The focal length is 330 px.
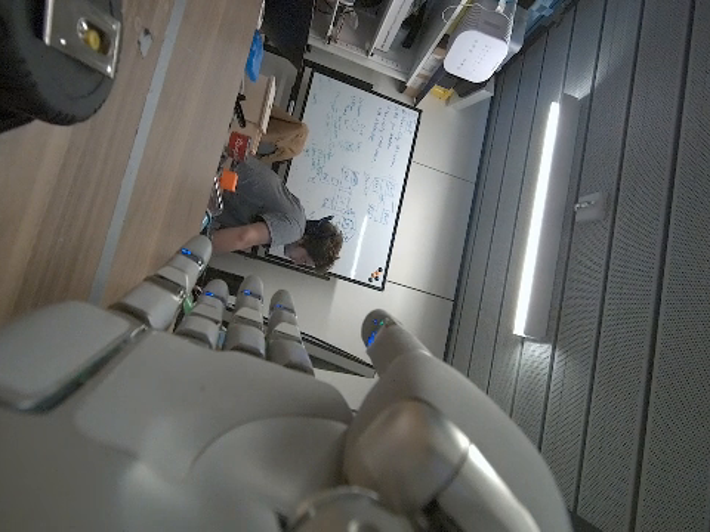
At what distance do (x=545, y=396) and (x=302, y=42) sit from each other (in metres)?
1.748

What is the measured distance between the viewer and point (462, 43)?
193.9cm

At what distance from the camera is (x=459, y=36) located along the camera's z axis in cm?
190.2

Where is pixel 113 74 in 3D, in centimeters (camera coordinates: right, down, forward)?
(-9.1, -6.6, 11.3)

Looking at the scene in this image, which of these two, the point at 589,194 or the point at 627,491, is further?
the point at 589,194

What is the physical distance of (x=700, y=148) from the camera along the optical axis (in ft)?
4.579

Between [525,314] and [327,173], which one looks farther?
[327,173]

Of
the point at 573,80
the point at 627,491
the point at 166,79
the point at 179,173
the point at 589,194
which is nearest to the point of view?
the point at 166,79

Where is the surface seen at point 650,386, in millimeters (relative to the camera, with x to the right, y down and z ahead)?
(1050, 407, 1338)

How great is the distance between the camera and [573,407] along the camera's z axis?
5.151ft

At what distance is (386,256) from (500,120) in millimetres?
1314

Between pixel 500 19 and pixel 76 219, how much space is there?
2.300 meters

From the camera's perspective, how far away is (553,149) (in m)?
1.902

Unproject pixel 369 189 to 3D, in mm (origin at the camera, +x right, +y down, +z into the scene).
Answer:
(73, -454, 2168)

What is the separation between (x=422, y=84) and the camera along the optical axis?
245.3 centimetres

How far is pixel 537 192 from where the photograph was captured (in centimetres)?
190.9

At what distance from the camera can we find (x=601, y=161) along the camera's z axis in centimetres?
175.6

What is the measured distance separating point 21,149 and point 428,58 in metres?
2.505

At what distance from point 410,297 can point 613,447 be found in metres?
1.283

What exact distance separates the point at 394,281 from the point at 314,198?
817mm

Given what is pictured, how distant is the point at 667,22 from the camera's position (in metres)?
1.633

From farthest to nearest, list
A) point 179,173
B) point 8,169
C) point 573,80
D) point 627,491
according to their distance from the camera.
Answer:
point 573,80 → point 627,491 → point 179,173 → point 8,169

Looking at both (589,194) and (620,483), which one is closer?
(620,483)
